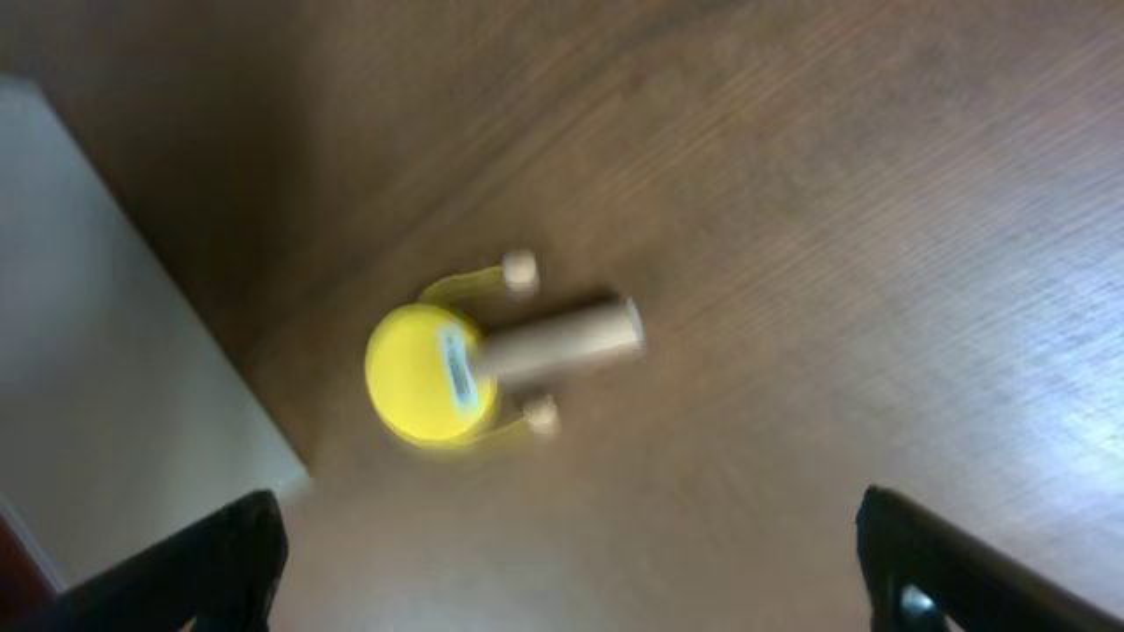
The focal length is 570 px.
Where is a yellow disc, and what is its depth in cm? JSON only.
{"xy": [431, 401], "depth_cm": 20.5}
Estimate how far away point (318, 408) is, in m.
0.229
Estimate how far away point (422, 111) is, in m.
0.201
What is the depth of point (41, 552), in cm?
14.4
